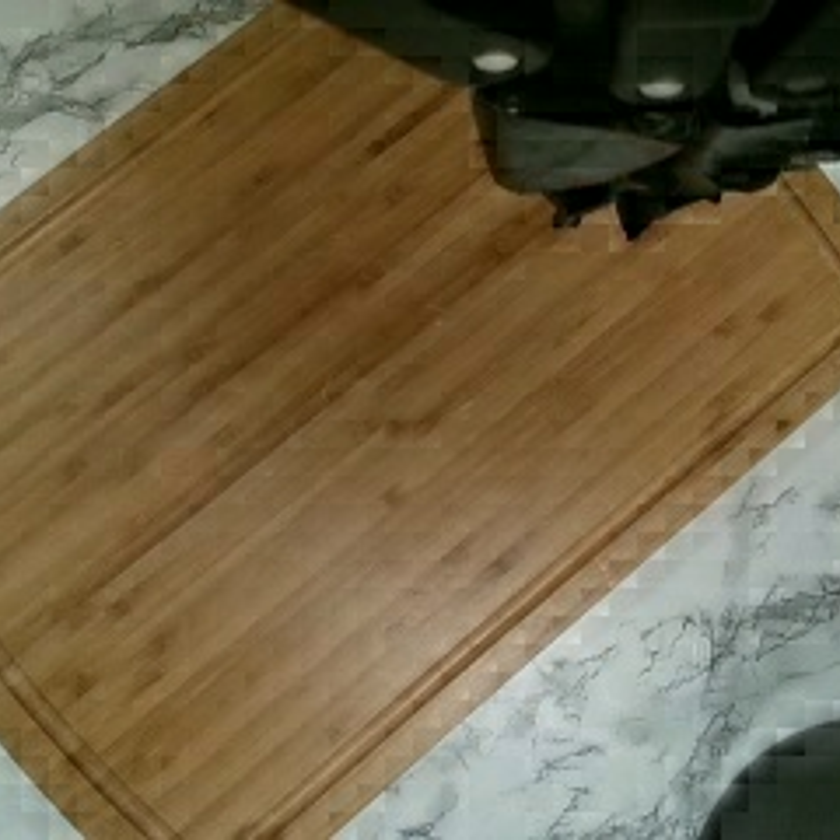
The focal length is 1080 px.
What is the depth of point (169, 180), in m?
0.480
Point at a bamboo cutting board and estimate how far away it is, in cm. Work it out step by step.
Pixel: (341, 435)
Opposite edges: (121, 123), (558, 628)
Apparent size = √((558 - 121)² + (628 - 123)²) = 668 px
Real size ≈ 29.4 cm
Distance from the camera = focal length · real size / apparent size = 1080 · 29.4 / 668 = 47.5 cm
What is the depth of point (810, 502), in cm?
47.4
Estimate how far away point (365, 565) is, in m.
0.452
